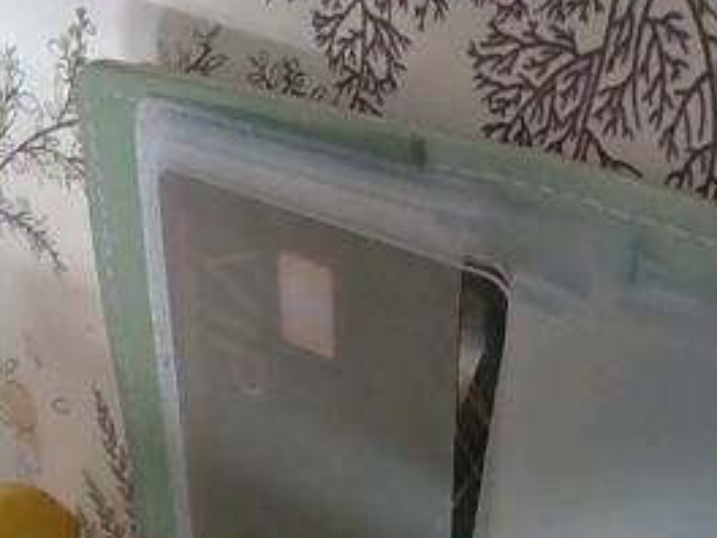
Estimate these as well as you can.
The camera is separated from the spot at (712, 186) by 9.0 cm.
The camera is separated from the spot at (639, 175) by 9.5 cm.
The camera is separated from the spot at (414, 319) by 10.7 cm.
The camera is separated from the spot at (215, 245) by 12.9 cm.
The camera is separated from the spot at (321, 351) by 11.9 cm.
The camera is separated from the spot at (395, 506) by 11.7 cm.
